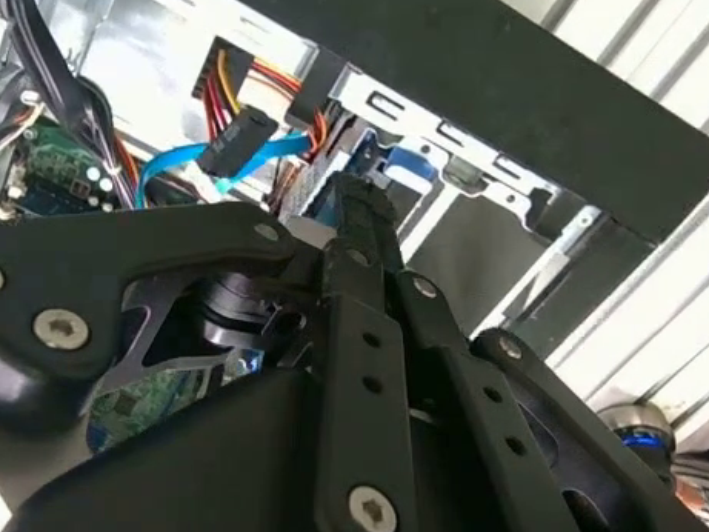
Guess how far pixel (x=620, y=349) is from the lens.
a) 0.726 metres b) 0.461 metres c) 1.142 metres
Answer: b
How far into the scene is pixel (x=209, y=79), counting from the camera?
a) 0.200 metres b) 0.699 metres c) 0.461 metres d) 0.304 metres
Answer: a
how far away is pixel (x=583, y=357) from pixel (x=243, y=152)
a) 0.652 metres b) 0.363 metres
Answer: b
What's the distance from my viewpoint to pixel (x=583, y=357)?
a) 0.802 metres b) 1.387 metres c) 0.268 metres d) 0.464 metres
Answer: d
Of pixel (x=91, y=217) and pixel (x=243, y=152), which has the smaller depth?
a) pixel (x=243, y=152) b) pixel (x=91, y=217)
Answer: b
